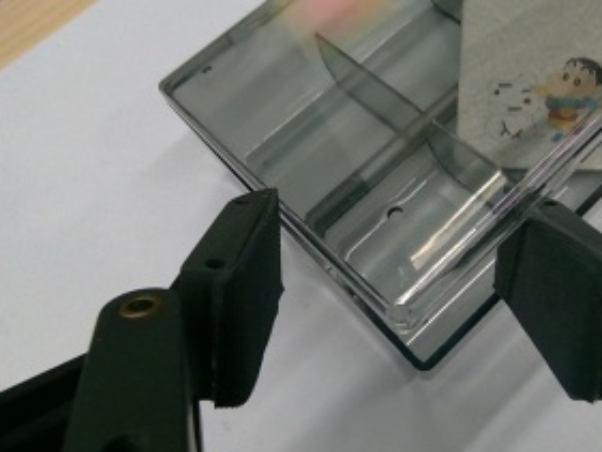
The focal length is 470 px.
1. What's the camera's distance to the white square card at (553, 78) in mm? Leave out the unit.
142
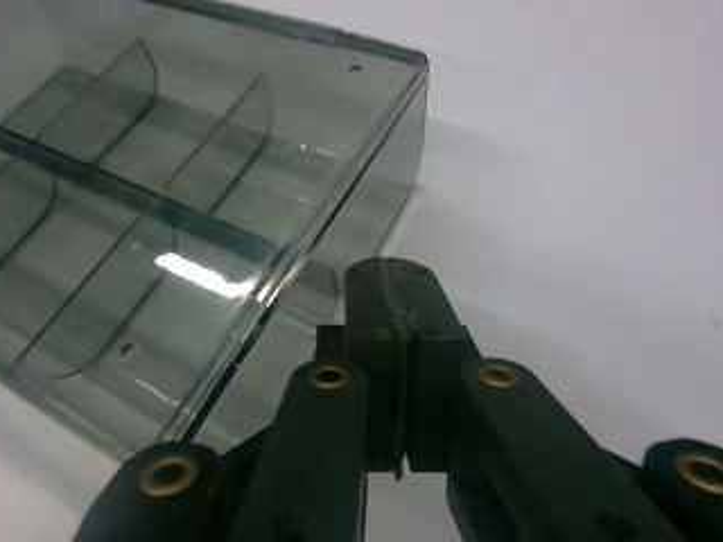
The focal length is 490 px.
2. What's the camera's distance to the curved cell dividers at (123, 107) in mm? Leave out the unit.
211
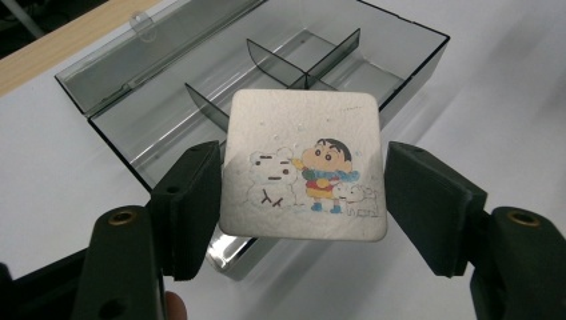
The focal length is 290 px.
3. What's the camera's distance to the spot at (200, 108) in mm? Leave out the unit.
214
